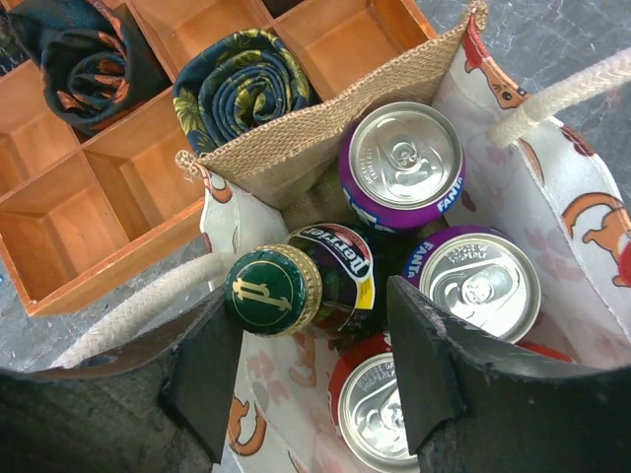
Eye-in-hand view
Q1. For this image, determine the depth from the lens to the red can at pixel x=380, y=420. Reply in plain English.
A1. Looks like 6.7 inches.

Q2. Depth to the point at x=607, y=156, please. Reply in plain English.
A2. I'd estimate 11.2 inches.

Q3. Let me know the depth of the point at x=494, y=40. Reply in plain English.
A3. The depth is 11.9 inches.

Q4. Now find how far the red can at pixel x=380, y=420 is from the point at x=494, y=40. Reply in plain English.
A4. Close to 11.6 inches.

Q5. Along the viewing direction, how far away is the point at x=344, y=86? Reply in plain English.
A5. Estimated at 12.1 inches.

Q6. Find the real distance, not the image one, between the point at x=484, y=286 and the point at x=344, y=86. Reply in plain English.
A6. 8.0 inches or so.

